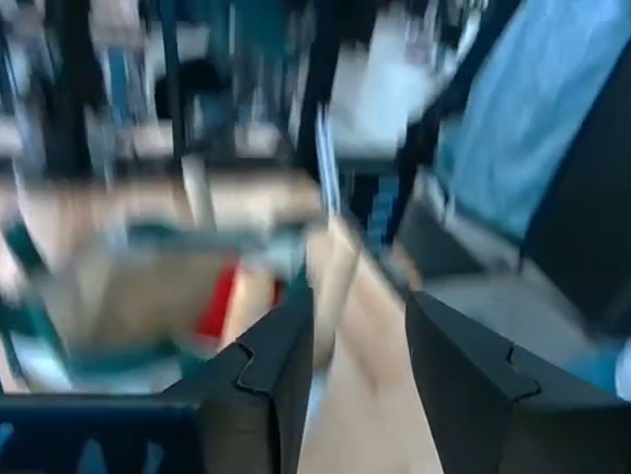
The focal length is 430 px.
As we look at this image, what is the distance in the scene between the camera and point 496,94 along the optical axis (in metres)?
2.15

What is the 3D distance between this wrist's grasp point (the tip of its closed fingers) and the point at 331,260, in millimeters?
149

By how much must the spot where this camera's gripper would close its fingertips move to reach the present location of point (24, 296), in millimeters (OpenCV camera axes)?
(-181, 15, 137)

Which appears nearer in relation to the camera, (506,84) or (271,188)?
(271,188)

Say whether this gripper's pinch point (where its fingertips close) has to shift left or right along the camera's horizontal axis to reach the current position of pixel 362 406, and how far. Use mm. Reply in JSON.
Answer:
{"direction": "right", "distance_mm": 30}

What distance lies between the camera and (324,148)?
68.8cm

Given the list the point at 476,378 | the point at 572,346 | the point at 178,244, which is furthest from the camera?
the point at 572,346

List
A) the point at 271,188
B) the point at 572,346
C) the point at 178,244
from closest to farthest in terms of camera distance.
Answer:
the point at 178,244 → the point at 271,188 → the point at 572,346

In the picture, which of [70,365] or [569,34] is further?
[569,34]

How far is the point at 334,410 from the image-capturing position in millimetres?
374

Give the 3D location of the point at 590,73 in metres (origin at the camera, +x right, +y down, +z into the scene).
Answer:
(1.180, -0.701, 1.791)

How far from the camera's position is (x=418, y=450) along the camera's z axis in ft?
1.16

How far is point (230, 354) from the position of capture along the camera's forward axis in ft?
0.23

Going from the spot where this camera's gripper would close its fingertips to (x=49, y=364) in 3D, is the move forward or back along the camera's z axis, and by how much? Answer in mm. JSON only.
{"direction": "forward", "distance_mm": 132}

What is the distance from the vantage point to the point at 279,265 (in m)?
0.33

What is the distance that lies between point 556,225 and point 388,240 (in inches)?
59.35

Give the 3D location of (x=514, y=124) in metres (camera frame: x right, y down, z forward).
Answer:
(0.992, -0.560, 2.098)

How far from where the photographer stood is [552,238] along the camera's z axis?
203.9 cm

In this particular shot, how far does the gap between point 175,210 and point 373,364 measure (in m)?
0.35

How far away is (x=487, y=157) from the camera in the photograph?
225.2cm

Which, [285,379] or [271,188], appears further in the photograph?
[271,188]

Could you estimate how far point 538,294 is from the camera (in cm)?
201.2

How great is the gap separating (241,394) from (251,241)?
0.28 metres

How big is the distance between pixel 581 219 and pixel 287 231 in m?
1.98

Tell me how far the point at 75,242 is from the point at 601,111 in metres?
2.04

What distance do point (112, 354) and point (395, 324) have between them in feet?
1.04

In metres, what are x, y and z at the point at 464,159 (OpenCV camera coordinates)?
(0.837, -0.431, 2.374)
